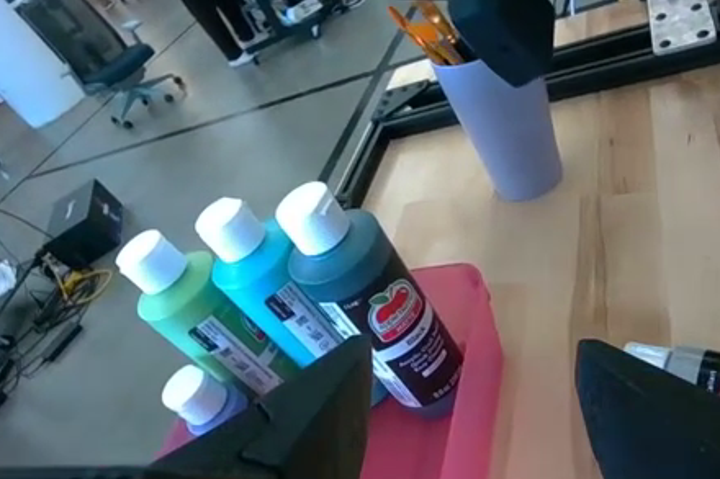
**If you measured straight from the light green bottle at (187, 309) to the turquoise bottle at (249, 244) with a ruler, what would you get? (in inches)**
About 2.1 inches.

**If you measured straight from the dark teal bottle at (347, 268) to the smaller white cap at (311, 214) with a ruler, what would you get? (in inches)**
About 1.2 inches.

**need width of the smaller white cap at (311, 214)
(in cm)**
Roughly 2.6 centimeters.

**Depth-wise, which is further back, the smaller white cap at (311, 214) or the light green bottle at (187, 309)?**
It would be the light green bottle.

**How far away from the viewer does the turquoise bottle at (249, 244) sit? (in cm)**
26.6 centimeters.

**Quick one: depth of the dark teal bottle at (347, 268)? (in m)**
I'd say 0.243 meters.

